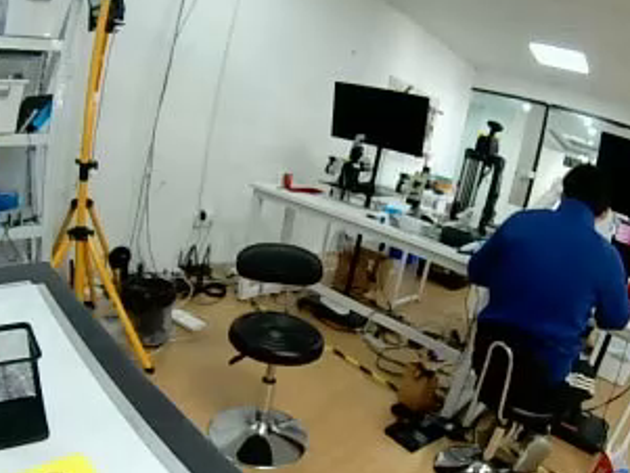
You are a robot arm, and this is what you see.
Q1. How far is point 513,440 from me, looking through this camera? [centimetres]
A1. 150.0cm

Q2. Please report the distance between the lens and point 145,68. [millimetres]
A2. 2458mm

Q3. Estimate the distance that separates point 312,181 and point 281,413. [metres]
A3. 2.511m

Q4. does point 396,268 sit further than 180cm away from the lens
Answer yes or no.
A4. yes

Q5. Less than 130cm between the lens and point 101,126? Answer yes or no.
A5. no

